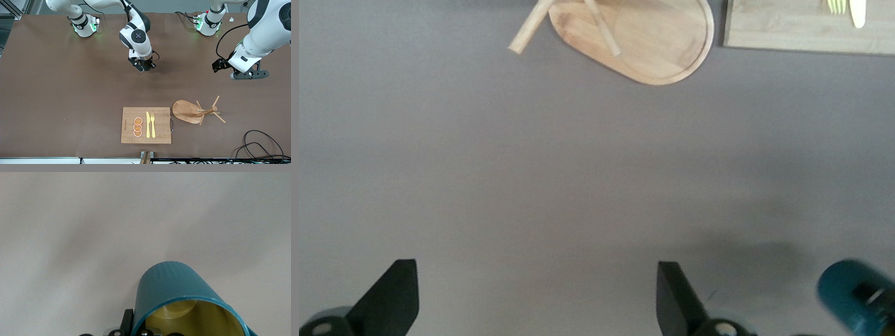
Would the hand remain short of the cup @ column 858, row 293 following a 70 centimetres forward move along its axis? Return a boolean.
false
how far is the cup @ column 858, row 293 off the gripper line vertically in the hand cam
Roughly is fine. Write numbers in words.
down: fourteen centimetres
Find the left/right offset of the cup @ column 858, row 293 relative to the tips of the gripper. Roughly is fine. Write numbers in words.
right: thirty-three centimetres
